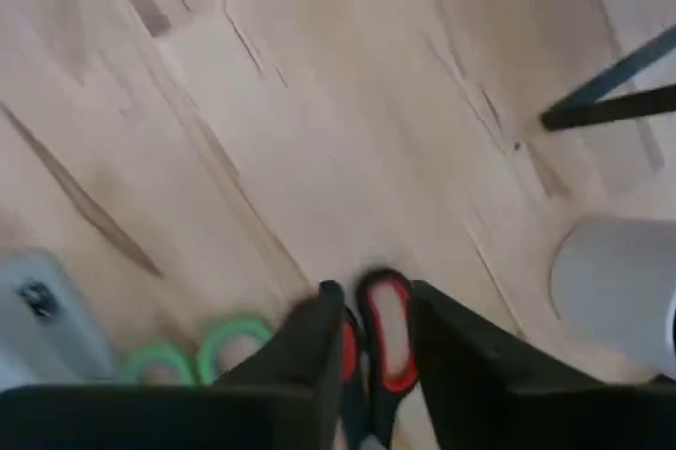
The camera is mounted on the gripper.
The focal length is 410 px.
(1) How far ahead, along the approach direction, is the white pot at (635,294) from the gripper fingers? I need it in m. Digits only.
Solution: 0.071
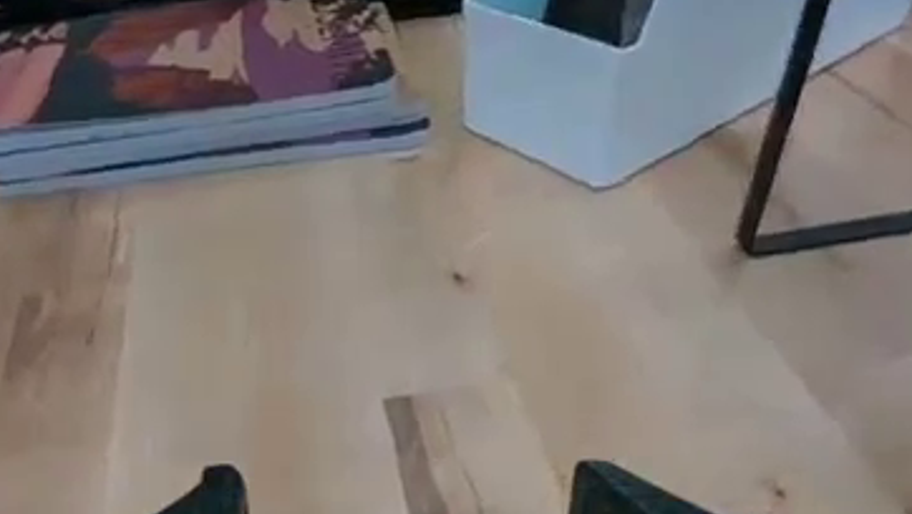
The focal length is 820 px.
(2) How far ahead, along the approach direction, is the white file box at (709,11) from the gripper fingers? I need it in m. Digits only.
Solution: 0.269
